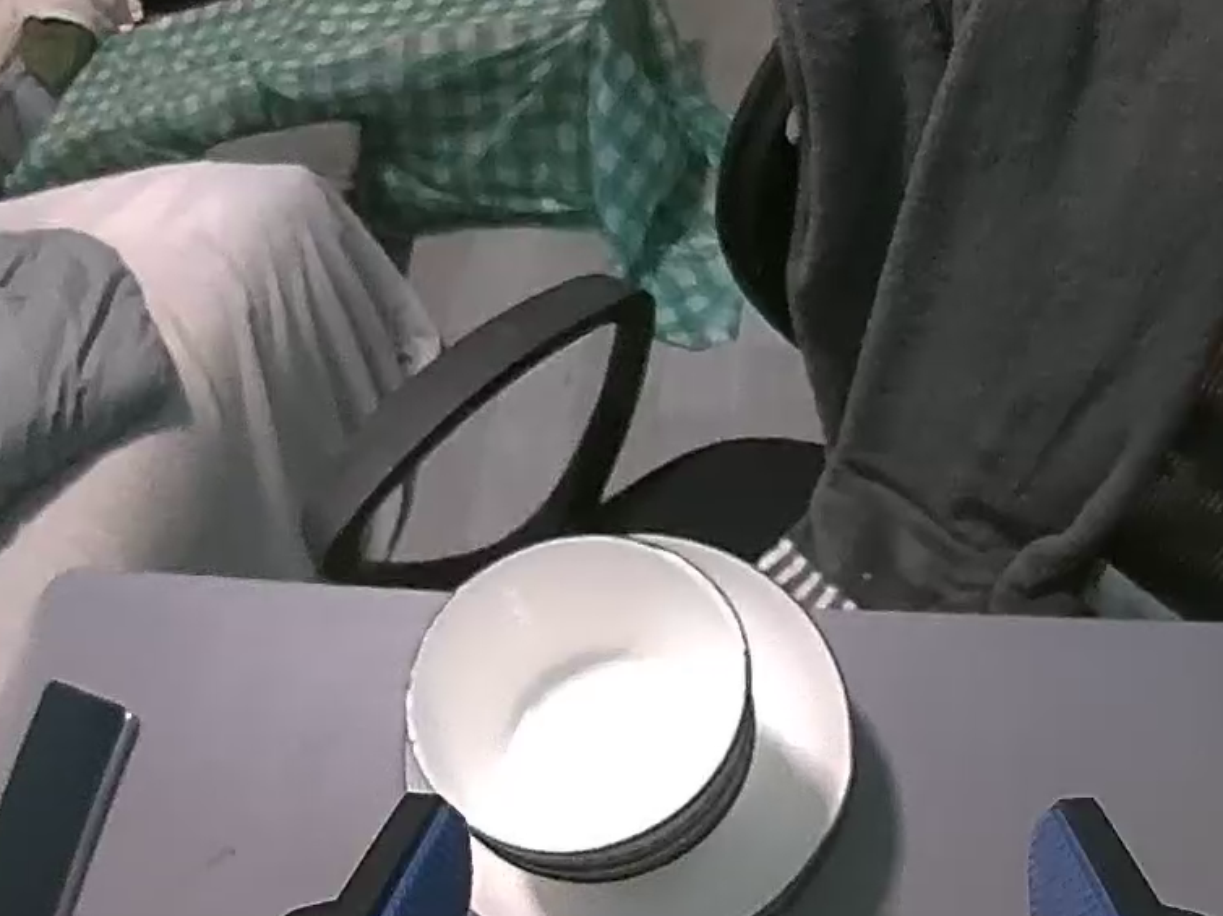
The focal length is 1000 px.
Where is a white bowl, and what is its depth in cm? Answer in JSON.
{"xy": [581, 717], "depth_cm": 29.0}
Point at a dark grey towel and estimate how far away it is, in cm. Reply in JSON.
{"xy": [1032, 59], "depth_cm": 41.4}
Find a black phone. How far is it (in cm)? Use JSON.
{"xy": [77, 740], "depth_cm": 40.5}
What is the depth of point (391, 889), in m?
0.095
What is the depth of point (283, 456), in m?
1.021
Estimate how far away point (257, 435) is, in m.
0.969
